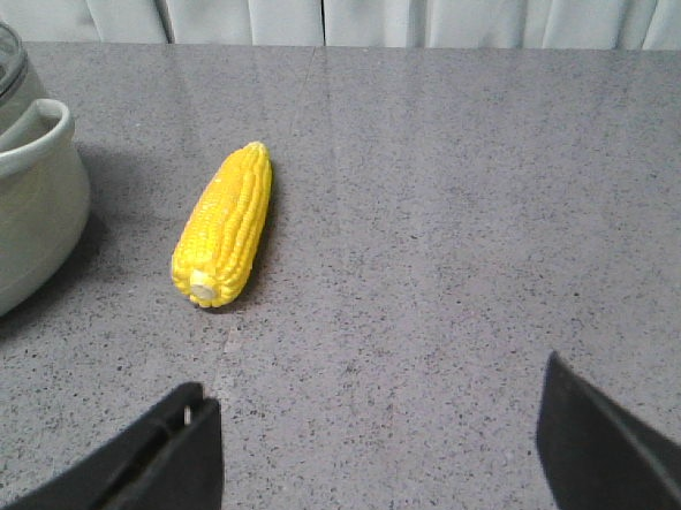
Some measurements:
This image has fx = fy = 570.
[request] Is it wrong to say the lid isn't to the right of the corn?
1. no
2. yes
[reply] 1
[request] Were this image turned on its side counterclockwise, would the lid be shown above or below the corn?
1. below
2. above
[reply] 1
